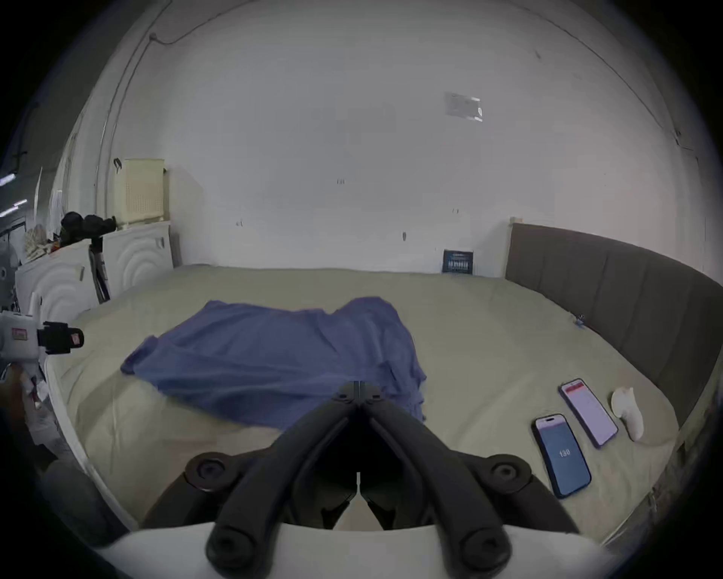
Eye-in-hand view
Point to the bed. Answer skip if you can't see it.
(490, 334)
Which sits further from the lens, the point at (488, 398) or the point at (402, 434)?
The farther one is the point at (488, 398).
